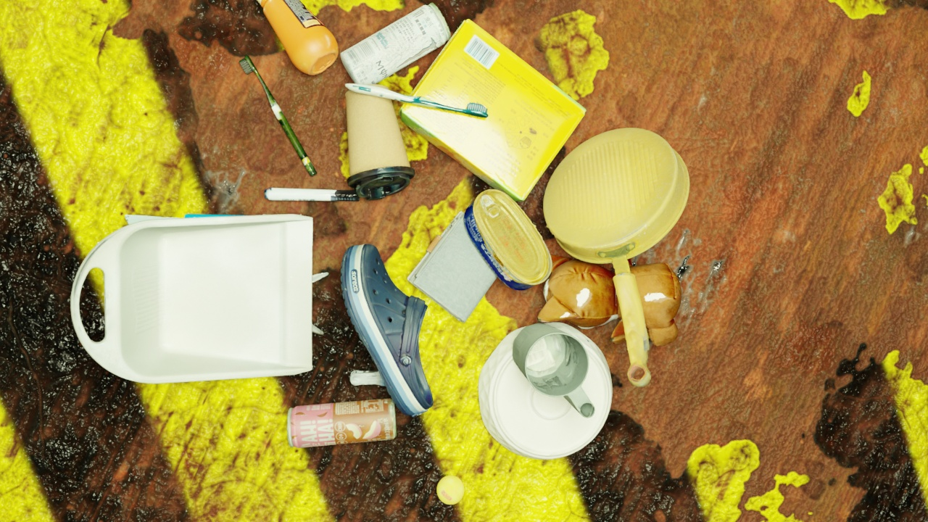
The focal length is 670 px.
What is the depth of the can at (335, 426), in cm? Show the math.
Opposite edges: (286, 428), (395, 418)
True size ≈ 15.3 cm
Size in pixels = √((395 − 286)² + (428 − 418)²) = 109 px
Distance from the camera = focal length × true size / size in pixels = 670 × 15.3 / 109 = 94.0 cm
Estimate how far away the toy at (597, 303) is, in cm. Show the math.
Opposite edges: (543, 294), (679, 306)
True size ≈ 19.4 cm
Size in pixels = √((679 − 543)² + (306 − 294)²) = 137 px
Distance from the camera = focal length × true size / size in pixels = 670 × 19.4 / 137 = 94.9 cm
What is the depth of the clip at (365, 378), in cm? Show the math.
Opposite edges: (349, 379), (383, 379)
True size ≈ 4.9 cm
Size in pixels = 383 − 349 = 34 px
Distance from the camera = focal length × true size / size in pixels = 670 × 4.9 / 34 = 96.6 cm
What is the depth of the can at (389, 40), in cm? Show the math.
Opposite edges: (348, 73), (444, 18)
True size ≈ 15.2 cm
Size in pixels = √((444 − 348)² + (73 − 18)²) = 111 px
Distance from the camera = focal length × true size / size in pixels = 670 × 15.2 / 111 = 91.7 cm
